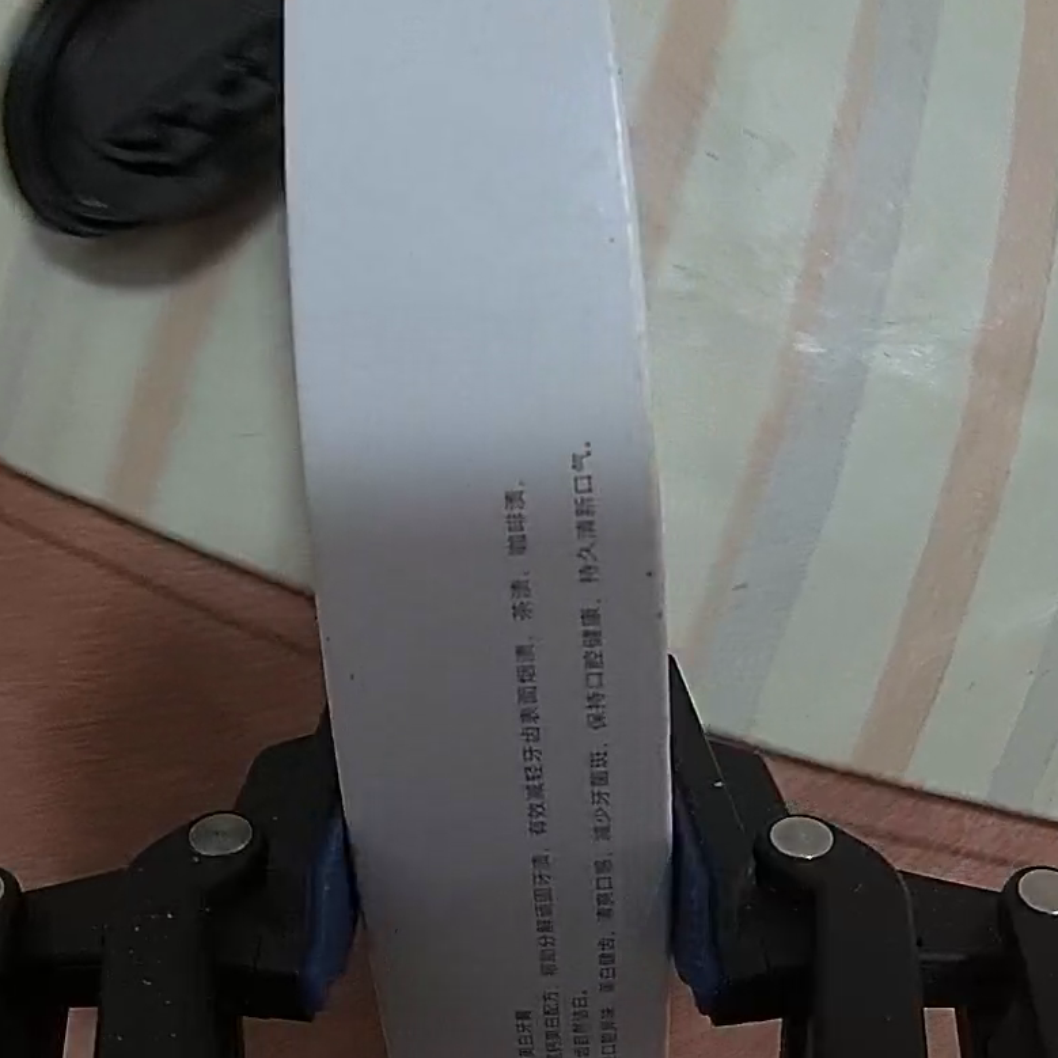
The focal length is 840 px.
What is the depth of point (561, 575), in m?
0.08
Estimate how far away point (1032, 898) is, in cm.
6.1
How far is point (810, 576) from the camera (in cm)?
16.0
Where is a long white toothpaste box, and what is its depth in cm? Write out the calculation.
Pixel: (465, 272)
Opposite edges: (315, 584), (659, 558)
Size in the image = √((659 - 315)² + (584 - 558)²) = 345 px
Actual size ≈ 3.3 cm
Depth = focal length · actual size / size in the image = 840 · 3.3 / 345 = 8.0 cm
